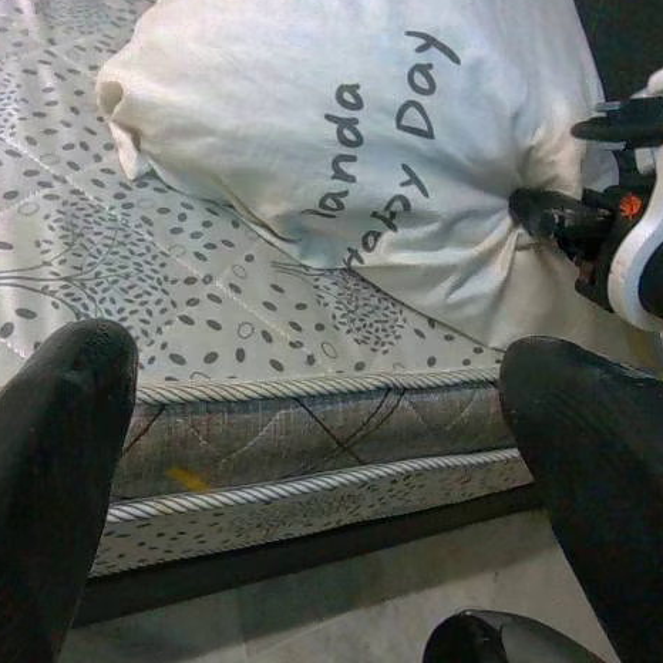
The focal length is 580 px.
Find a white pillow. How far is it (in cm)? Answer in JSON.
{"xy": [369, 118], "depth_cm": 29.6}
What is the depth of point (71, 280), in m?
0.274
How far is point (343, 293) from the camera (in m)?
0.353
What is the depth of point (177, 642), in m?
0.552
